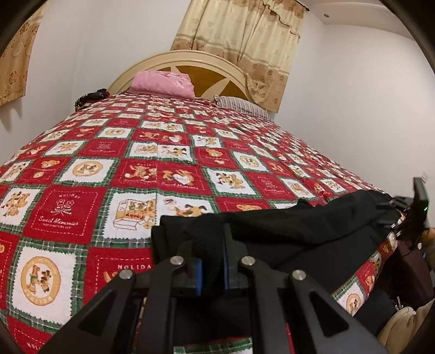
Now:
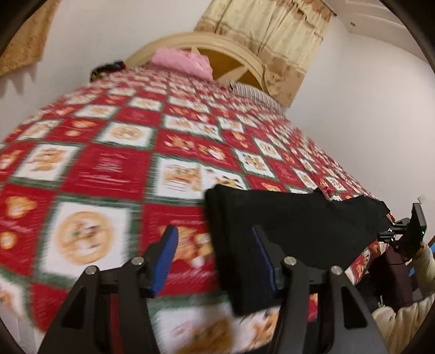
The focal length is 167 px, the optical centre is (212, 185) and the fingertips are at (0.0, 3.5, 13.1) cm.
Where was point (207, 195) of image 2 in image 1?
[152, 233]
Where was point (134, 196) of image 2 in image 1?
[81, 239]
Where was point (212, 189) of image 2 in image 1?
[158, 226]
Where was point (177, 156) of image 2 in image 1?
[134, 188]
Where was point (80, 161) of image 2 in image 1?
[39, 204]
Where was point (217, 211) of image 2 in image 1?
[164, 252]
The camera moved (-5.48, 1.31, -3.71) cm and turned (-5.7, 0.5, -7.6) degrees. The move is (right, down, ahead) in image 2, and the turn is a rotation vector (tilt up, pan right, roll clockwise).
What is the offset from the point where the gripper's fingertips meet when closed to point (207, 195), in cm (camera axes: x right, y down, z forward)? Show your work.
In image 1: (152, 233)
Lens distortion: small
Corrected for the turn = (152, 233) rotated by (5.7, -0.5, 7.6) degrees = (147, 207)
Disparity in x = 147 - 207 = -60 px
Pixels from centre = 147 - 212 = -65 px
Depth = (focal length * move right - pixels from centre * move ahead) / disparity = (167 * (-5.48) - (-65) * (-3.71)) / (-60) = (-915.16 - 241.15) / (-60) = -1156.31 / (-60) = 19.3 cm
Right of the camera = (x - centre x) * depth / focal length = (207 - 212) * 19.3 / 167 = -0.6 cm
Down from the camera = (y - centre y) * depth / focal length = (195 - 185) * 19.3 / 167 = 1.2 cm
Offset = (right, down, depth) - fingertips = (-0.6, 1.2, 19.3) - (0.0, 3.5, 13.1) = (-0.6, -2.3, 6.2) cm
Between the fingers? no
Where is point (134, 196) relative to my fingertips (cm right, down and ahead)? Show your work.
In image 1: (81, 239)
Lens distortion: too large to triangulate
Depth by eye: about 16.2 cm
Right of the camera: about -8.2 cm
Down from the camera: about 1.1 cm
Offset = (right, down, depth) - fingertips = (-8.2, 1.1, 16.2) - (0.0, 3.5, 13.1) = (-8.2, -2.4, 3.1) cm
Between the fingers? no
